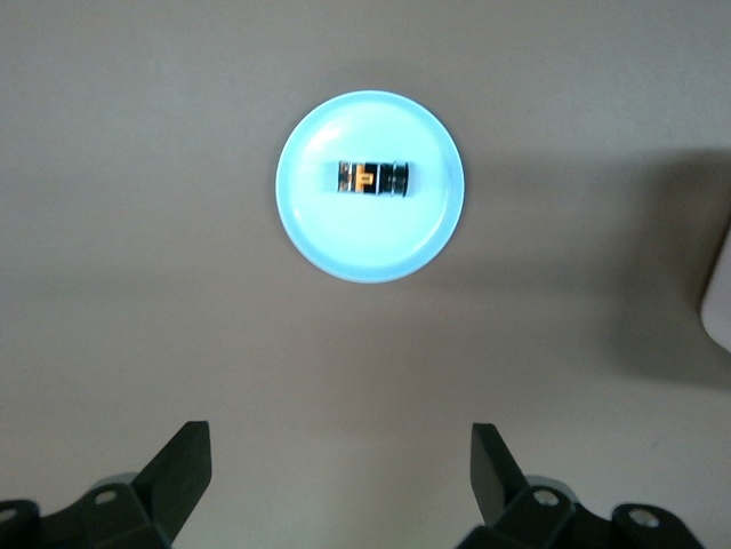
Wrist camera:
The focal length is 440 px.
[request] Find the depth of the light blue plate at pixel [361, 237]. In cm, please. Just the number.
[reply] 46.5
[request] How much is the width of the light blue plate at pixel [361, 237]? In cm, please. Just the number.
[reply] 18.5
